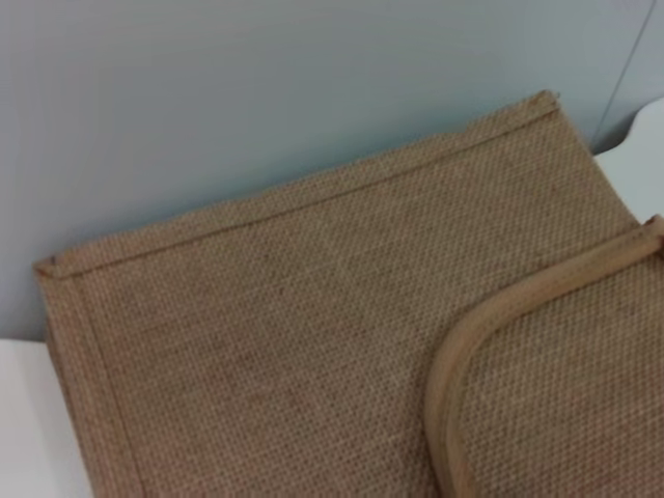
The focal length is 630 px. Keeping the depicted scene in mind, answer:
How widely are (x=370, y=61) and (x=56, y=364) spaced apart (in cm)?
18.3

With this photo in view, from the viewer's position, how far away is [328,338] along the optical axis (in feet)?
0.834

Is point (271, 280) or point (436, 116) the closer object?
point (271, 280)

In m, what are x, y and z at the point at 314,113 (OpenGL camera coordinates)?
(-0.005, 0.062, -0.284)

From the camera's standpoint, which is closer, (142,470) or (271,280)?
(142,470)

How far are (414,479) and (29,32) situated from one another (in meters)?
0.197

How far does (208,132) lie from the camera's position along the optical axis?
0.263 meters

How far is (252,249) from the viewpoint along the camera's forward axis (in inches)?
10.75

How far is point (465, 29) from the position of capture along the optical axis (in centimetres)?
29.0

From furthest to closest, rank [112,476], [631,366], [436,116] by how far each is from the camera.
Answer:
[436,116], [631,366], [112,476]

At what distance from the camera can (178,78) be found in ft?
0.787

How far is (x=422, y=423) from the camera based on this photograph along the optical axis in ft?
0.777

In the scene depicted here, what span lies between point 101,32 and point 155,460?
0.148m

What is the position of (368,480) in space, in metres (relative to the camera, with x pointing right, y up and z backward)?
(0.015, -0.081, -0.223)

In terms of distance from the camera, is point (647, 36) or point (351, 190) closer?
point (351, 190)

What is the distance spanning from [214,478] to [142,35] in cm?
15.6

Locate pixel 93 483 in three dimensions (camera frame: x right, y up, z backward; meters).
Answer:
(-0.079, -0.080, -0.219)

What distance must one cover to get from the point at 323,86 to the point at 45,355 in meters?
0.165

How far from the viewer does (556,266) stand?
0.901 ft

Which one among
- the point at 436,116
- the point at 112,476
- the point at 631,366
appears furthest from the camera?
the point at 436,116

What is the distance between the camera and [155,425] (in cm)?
23.2

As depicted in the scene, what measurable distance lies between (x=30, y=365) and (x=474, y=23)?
24.4 centimetres

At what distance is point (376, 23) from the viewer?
0.265 metres
